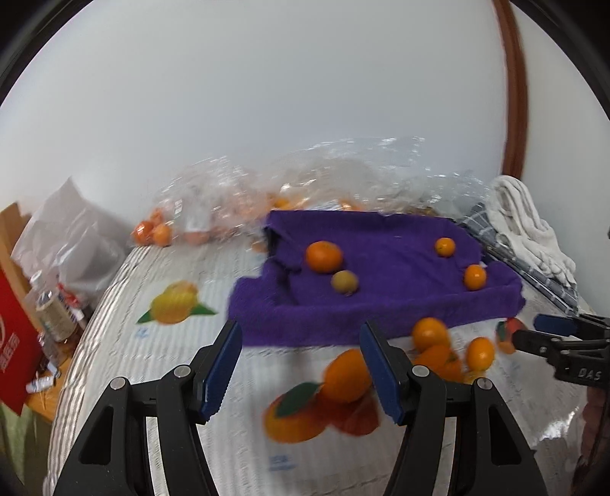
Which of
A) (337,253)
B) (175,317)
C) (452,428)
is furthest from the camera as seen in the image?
(337,253)

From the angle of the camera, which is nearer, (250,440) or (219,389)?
(219,389)

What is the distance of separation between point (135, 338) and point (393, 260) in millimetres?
321

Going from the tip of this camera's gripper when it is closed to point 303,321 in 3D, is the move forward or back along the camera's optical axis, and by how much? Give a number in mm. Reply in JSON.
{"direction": "forward", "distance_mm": 46}

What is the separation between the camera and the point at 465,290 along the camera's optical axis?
25.0 centimetres

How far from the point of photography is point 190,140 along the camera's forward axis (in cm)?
35.1

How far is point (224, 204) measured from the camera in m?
0.314

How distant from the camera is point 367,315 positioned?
181 millimetres

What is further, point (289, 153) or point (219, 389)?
point (289, 153)

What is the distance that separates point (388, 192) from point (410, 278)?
18.5 centimetres

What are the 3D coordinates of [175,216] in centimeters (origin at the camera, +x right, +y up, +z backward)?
(-18.1, 7.0, -29.7)

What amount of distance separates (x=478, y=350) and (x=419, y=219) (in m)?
0.266

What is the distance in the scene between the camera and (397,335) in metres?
0.195

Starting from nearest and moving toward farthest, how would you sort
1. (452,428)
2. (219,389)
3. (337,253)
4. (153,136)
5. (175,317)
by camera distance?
(219,389) → (452,428) → (175,317) → (337,253) → (153,136)

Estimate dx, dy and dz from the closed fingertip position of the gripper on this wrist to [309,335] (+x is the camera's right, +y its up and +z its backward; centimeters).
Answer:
(0.7, -2.3, -5.4)

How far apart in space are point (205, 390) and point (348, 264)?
0.803 feet

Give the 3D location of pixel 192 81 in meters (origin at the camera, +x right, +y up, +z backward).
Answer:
(-0.194, 0.327, -0.288)

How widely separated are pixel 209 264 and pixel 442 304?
0.878ft

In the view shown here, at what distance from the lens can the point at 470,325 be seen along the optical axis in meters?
0.207

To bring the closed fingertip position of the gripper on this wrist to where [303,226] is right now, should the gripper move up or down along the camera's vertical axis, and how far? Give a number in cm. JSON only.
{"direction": "up", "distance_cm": 9.1}

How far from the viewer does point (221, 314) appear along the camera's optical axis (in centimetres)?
21.7

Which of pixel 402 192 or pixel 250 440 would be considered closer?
pixel 250 440

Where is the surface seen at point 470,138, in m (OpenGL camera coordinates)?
(0.444, 0.333, -0.429)

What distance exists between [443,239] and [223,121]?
41.9 centimetres

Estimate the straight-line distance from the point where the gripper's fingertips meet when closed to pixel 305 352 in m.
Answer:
0.068

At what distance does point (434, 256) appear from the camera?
30.8cm

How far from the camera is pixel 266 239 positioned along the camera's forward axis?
27.5 centimetres
